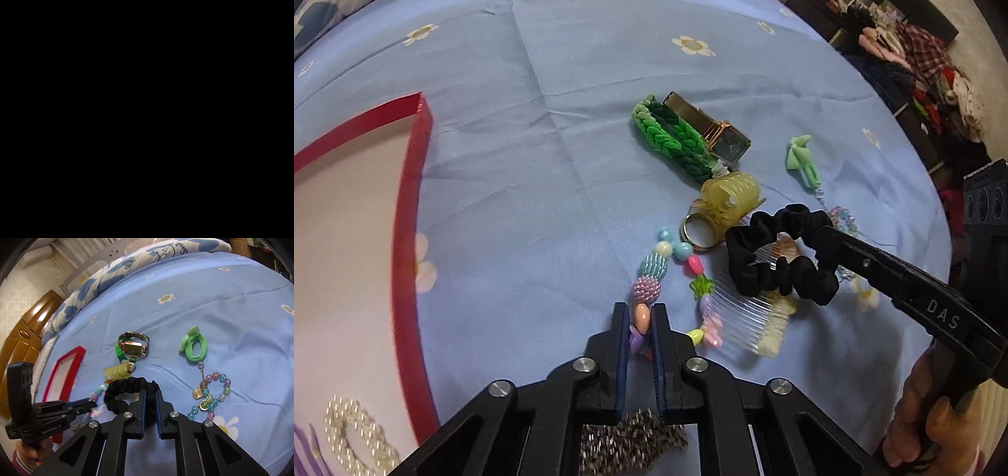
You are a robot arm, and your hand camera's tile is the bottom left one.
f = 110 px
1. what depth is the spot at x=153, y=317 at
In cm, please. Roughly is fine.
about 23 centimeters
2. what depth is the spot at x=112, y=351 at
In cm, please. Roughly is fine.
about 23 centimeters
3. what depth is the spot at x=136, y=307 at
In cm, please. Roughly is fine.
about 29 centimeters
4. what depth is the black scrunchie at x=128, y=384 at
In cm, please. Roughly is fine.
about 14 centimeters
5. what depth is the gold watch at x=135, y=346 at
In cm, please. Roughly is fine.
about 17 centimeters
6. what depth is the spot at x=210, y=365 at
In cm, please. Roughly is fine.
about 13 centimeters
